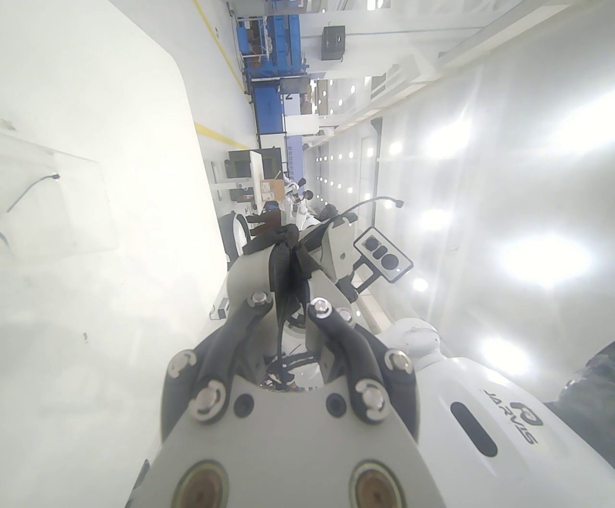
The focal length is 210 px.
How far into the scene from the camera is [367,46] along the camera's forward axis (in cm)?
451.2

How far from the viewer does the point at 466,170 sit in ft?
12.13

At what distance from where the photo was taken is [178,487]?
46 mm

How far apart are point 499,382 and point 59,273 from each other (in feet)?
2.09

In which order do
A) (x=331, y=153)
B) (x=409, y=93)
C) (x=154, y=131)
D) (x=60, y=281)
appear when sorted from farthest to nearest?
(x=331, y=153) → (x=409, y=93) → (x=154, y=131) → (x=60, y=281)

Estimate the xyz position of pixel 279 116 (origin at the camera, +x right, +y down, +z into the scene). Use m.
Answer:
(-0.431, -3.653, 5.784)

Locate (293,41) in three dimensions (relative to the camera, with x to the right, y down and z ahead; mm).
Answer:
(-43, -4508, 4586)

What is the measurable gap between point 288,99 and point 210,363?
7080mm

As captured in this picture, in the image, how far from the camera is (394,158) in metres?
5.37

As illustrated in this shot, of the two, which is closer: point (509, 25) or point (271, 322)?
point (271, 322)

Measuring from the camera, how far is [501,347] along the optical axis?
348.4 centimetres

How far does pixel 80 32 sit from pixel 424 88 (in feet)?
19.35

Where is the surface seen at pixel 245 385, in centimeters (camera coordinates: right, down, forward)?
(-1.6, 4.1, 6.6)

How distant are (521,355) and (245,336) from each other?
4900 millimetres

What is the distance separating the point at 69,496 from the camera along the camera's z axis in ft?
0.66

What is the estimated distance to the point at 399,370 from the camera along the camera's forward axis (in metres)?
0.07

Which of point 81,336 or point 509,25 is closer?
point 81,336

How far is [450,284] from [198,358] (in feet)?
17.09

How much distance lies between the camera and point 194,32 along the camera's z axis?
2528 millimetres

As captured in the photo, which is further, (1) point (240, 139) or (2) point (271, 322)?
(1) point (240, 139)

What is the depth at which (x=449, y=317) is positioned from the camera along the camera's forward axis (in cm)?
431.2

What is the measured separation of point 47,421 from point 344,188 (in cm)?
725.9

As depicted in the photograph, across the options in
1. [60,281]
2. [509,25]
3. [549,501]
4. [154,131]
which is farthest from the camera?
[509,25]
